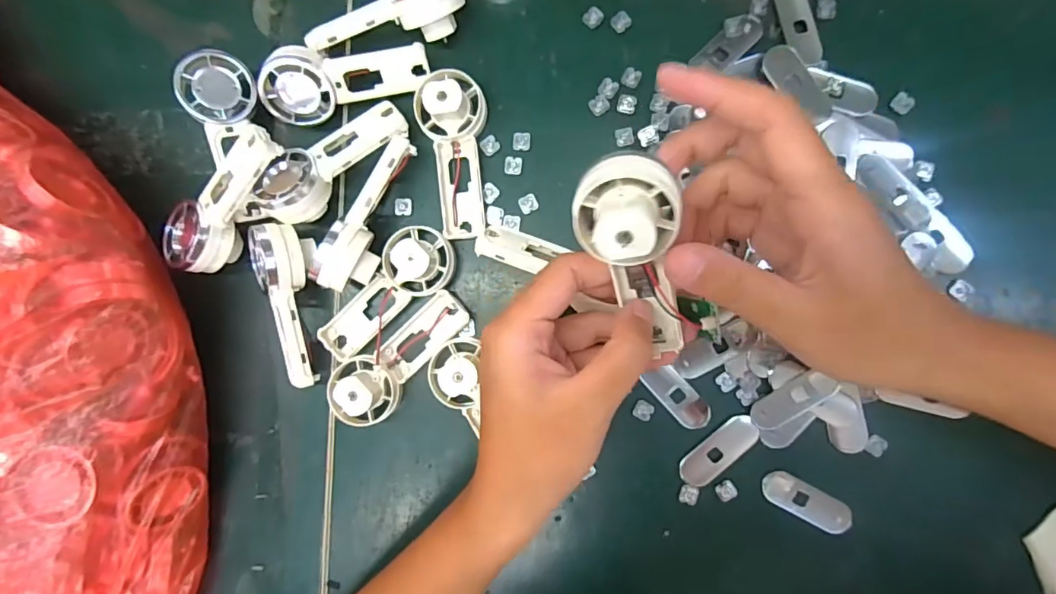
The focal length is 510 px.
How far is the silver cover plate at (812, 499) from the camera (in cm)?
28.7
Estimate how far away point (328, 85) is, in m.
0.273
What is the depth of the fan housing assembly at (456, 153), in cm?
28.8
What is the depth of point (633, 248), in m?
0.194
